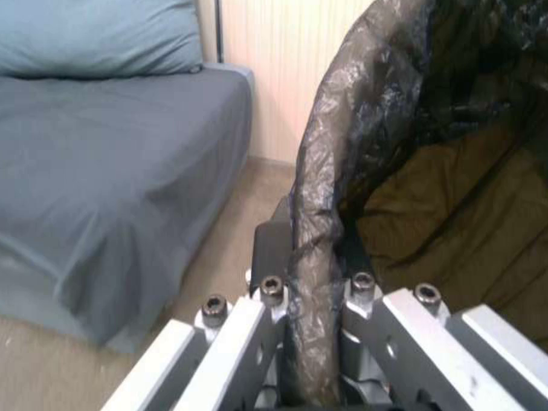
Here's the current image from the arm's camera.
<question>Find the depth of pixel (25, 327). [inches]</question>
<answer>24 inches.</answer>
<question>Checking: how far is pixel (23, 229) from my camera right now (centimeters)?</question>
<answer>38 centimeters.</answer>
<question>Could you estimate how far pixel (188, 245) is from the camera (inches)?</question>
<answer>23 inches.</answer>
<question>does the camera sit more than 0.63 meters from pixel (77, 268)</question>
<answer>No.</answer>
